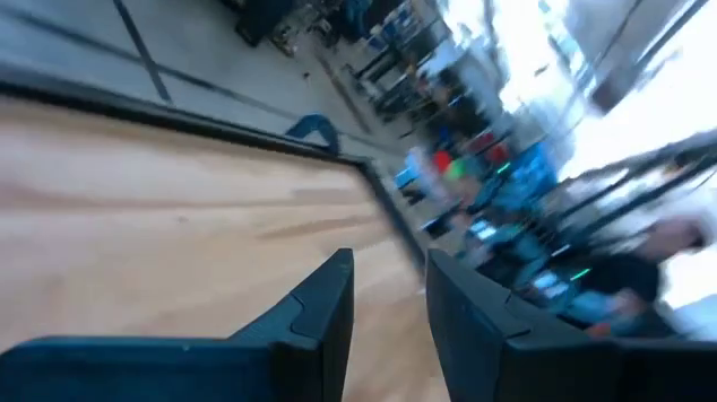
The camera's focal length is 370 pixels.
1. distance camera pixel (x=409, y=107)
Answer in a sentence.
The depth is 4912 mm.
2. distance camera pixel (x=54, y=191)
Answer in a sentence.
The depth is 248 mm.
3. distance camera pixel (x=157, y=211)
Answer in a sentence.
The depth is 310 mm.
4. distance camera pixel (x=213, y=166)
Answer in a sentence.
The depth is 408 mm.
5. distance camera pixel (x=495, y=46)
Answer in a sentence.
The depth is 4467 mm.
